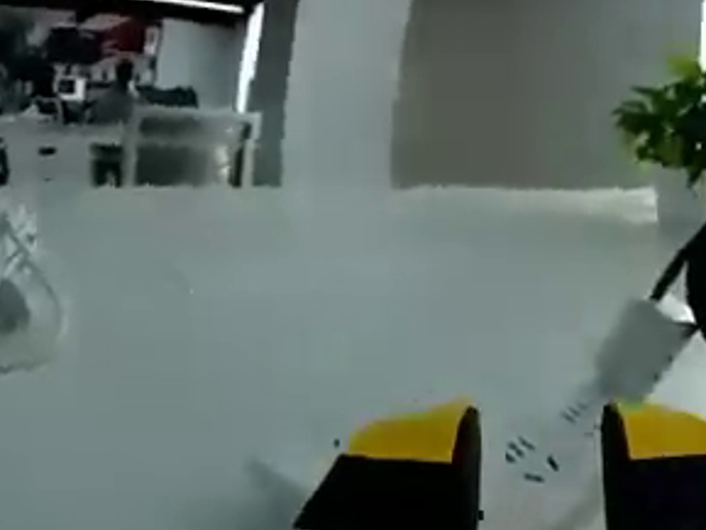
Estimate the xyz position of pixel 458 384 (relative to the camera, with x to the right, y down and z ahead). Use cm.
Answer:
(6.0, 7.3, 30.4)

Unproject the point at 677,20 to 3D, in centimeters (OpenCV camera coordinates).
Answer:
(151.2, -115.7, 190.0)

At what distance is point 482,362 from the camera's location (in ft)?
1.086

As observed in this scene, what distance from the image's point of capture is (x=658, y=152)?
33.34 inches

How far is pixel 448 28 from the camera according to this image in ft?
10.727

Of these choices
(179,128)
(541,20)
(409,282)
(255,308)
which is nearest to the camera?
(255,308)

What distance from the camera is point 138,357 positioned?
0.297 metres

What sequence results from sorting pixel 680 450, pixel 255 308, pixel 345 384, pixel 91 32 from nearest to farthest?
1. pixel 680 450
2. pixel 345 384
3. pixel 255 308
4. pixel 91 32

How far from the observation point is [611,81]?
7.482 ft

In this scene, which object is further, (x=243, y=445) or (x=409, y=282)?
(x=409, y=282)

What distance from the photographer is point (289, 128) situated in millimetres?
2702

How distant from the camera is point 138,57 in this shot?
455.3 cm

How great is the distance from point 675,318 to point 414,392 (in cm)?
15.0

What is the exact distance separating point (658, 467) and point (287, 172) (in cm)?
278.1

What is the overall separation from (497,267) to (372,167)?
2523 mm

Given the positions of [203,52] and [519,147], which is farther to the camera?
[203,52]

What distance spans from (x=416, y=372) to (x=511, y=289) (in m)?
0.209

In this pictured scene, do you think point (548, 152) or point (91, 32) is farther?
point (91, 32)

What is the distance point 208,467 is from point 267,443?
34 millimetres

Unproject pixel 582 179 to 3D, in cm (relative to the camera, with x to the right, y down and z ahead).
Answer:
(122.3, -44.6, 254.1)

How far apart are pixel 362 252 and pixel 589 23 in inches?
97.74

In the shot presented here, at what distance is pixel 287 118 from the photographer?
268.3 cm

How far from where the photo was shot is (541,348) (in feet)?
1.156
